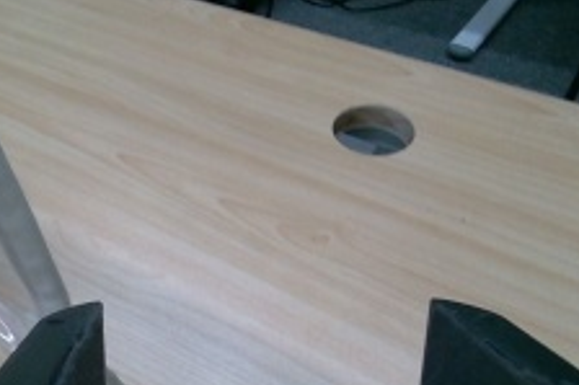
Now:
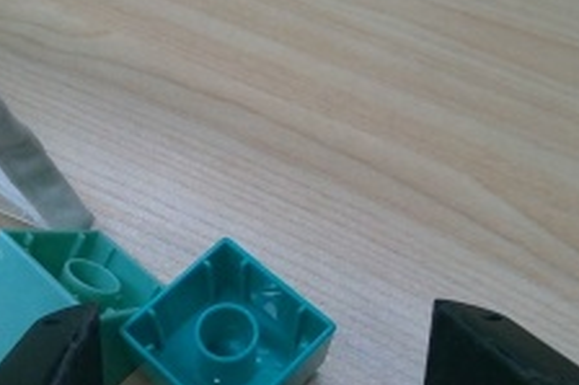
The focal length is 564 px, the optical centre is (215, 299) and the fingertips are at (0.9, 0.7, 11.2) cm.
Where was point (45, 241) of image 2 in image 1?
out of view
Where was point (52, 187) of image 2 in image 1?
out of view
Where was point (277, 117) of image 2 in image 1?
[276, 346]
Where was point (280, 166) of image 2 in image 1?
[277, 382]
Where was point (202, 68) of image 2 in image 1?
[227, 306]
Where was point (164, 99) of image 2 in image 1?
[201, 329]
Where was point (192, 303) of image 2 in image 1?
out of view
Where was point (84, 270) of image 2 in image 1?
out of view
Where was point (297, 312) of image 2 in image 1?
out of view
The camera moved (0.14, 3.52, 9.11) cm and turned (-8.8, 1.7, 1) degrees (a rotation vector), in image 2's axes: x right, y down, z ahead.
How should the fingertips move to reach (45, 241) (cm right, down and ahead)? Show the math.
Same point in image 1: out of view, so can't triangulate
Estimated depth ≈ 12.5 cm
Right of the camera = (x - centre x) × depth / focal length = (45 - 215) × 12.5 / 564 = -3.8 cm
Down from the camera = (y - centre y) × depth / focal length = (241 - 299) × 12.5 / 564 = -1.3 cm
From the fingertips = (right, down, depth) - fingertips = (-3.8, -1.3, 12.5) - (0.9, 0.7, 11.2) = (-4.7, -2.0, 1.3) cm
Between the fingers? no
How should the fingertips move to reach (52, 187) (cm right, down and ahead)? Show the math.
Same point in image 1: out of view, so can't triangulate
Estimated depth ≈ 12.8 cm
Right of the camera = (x - centre x) × depth / focal length = (52 - 215) × 12.8 / 564 = -3.7 cm
Down from the camera = (y - centre y) × depth / focal length = (187 - 299) × 12.8 / 564 = -2.5 cm
From the fingertips = (right, down, depth) - fingertips = (-3.7, -2.5, 12.8) - (0.9, 0.7, 11.2) = (-4.6, -3.2, 1.6) cm
Between the fingers? no
